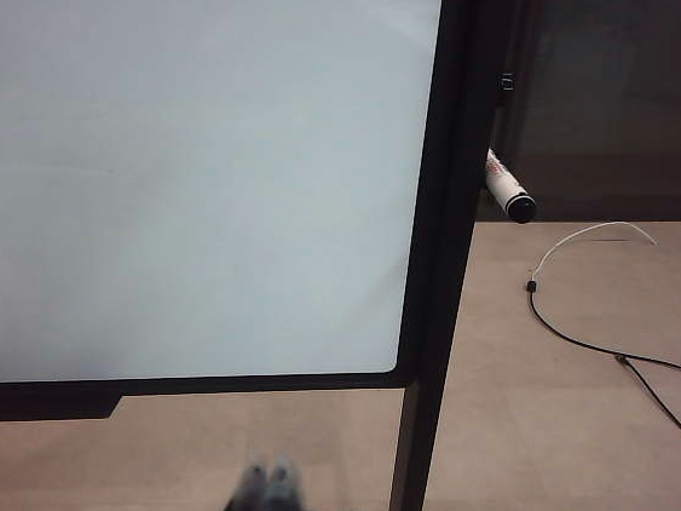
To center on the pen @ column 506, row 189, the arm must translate right.
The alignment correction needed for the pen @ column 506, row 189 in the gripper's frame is 11.1 centimetres right and 4.7 centimetres down.
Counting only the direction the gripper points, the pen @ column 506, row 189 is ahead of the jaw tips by 23.0 centimetres.
